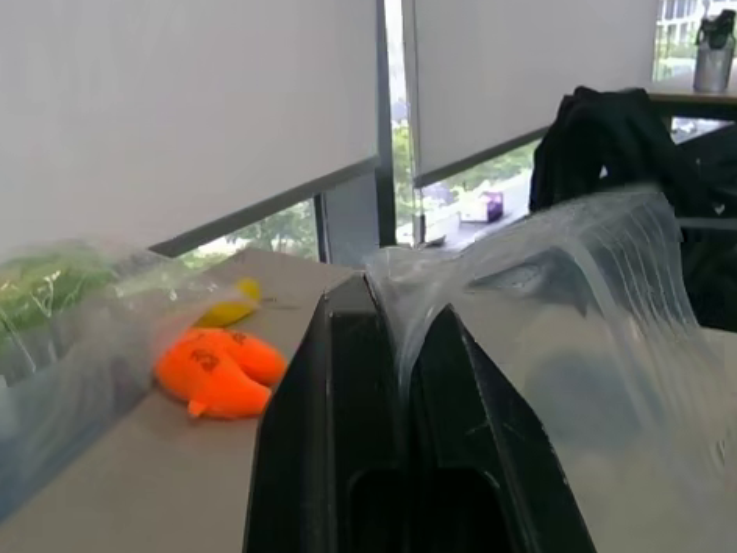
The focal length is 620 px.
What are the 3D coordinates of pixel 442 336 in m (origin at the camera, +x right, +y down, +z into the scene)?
(0.009, 0.007, 0.077)

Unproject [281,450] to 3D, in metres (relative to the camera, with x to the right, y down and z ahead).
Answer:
(-0.009, 0.018, 0.065)

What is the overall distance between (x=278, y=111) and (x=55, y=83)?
0.331 metres

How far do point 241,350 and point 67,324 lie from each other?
13.7 cm

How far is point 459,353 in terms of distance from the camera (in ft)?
0.246

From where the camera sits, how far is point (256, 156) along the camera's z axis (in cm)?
84.5

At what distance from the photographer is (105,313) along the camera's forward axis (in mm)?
386

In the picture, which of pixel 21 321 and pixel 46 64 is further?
pixel 46 64

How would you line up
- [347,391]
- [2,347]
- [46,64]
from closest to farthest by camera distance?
1. [347,391]
2. [2,347]
3. [46,64]

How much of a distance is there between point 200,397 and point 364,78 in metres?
0.733

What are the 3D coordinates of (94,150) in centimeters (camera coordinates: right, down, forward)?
(-29.7, -13.7, 64.5)

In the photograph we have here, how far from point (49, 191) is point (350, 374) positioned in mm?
637

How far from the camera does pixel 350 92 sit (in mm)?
997

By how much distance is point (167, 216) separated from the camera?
2.426 feet

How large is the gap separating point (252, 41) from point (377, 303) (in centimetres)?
80.8

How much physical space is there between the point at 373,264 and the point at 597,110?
3.180ft

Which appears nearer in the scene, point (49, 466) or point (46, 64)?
point (49, 466)

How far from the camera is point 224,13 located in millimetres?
761

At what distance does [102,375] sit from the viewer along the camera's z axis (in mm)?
392

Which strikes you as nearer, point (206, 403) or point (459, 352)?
point (459, 352)

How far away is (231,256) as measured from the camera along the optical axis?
0.722 metres

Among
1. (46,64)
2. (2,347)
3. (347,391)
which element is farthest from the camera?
(46,64)

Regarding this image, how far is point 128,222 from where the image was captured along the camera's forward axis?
0.695m
